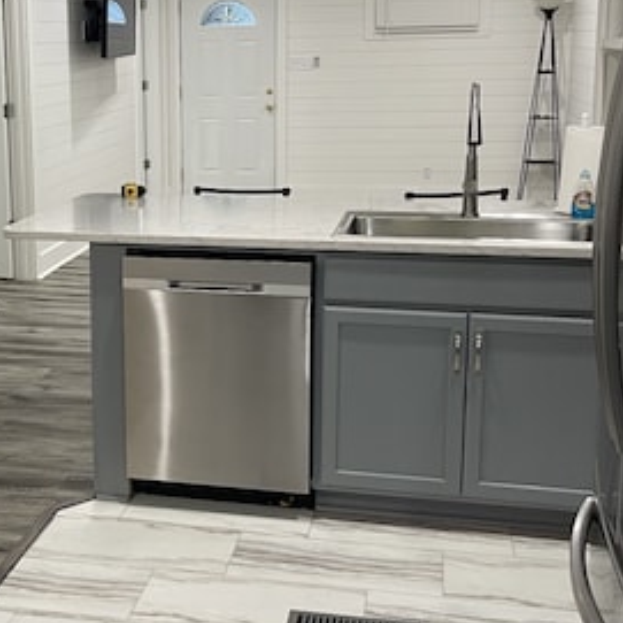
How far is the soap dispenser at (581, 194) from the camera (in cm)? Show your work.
Edge pixels: (585, 169), (582, 220)
Physical span ≈ 16.3 cm
Apparent span = √((585 − 582)² + (220 − 169)²) = 51 px
Focal length ≈ 1110 px
Depth = focal length × physical span ÷ apparent span = 1110 × 16.3 ÷ 51 = 354.8 cm
